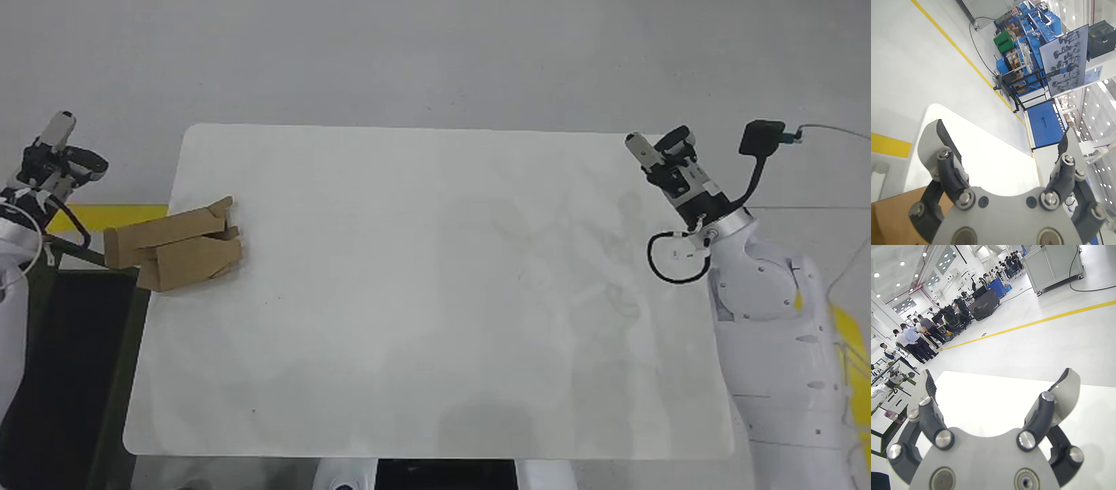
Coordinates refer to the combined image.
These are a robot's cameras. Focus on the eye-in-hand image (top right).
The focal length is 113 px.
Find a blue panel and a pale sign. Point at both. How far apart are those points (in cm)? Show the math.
Blue panel: pixel (1046, 124), depth ≈ 375.8 cm
Pale sign: pixel (1093, 74), depth ≈ 300.0 cm
Gap across the image ≈ 177.0 cm
Depth gap = 375.8 − 300.0 = 75.8 cm
Distance = √(gap across the image² + depth gap²) = √(177.0² + 75.8²) = 192.5 cm
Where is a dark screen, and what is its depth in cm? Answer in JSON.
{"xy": [1067, 60], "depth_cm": 206.6}
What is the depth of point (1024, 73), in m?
2.810
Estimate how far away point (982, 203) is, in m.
0.057
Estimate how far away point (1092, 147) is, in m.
4.749
